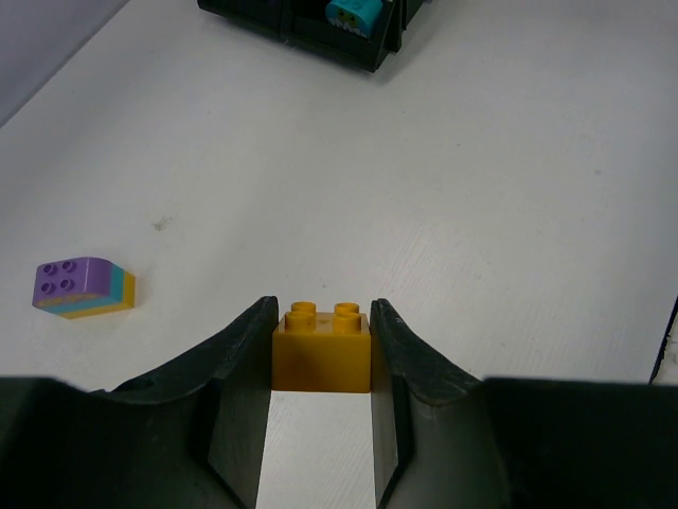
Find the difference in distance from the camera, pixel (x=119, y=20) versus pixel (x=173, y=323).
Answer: Around 15.8 centimetres
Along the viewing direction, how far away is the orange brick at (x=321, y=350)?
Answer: Around 12.7 centimetres
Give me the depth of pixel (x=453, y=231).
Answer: Around 37.7 centimetres
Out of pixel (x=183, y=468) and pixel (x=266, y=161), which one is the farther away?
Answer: Pixel (x=266, y=161)
